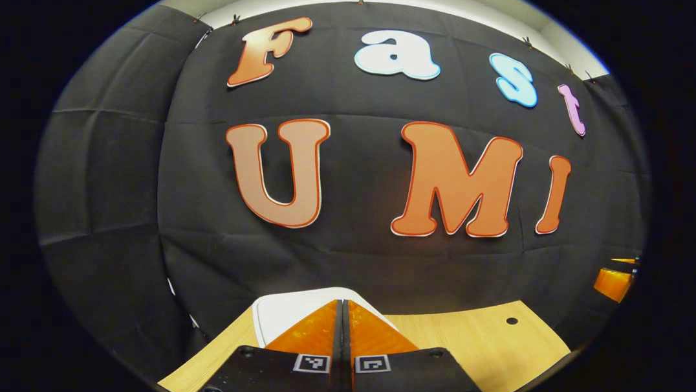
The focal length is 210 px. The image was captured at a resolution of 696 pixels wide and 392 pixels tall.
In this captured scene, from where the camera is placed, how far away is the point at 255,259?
2.076 feet

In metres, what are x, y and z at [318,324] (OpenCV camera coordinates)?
(-0.018, 0.093, 0.109)

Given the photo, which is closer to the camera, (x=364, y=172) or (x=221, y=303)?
(x=364, y=172)

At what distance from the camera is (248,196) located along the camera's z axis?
58.8 centimetres

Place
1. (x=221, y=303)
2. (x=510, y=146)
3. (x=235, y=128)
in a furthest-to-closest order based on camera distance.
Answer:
(x=221, y=303) > (x=235, y=128) > (x=510, y=146)

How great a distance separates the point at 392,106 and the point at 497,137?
0.322 m

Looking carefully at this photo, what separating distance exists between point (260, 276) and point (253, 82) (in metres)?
0.764

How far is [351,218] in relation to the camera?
558 mm

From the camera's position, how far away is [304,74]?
1.664ft

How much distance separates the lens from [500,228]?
1.686 ft

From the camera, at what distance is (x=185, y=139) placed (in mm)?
544

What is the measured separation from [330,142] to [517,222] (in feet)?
2.118

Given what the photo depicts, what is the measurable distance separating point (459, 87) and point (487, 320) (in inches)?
36.96

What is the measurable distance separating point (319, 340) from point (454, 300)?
0.739m

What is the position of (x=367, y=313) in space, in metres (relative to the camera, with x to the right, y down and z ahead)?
(0.014, 0.096, 0.126)

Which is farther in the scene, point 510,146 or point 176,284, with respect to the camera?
point 176,284

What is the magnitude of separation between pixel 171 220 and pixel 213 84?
0.592 meters

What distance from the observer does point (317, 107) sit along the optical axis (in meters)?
0.516

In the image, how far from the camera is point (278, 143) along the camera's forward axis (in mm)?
547

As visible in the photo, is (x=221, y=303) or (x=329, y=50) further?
(x=221, y=303)

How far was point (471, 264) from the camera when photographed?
0.557 metres

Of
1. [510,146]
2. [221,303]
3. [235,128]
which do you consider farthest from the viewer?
[221,303]

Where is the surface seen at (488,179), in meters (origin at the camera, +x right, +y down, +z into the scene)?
(0.396, -0.055, 0.490)
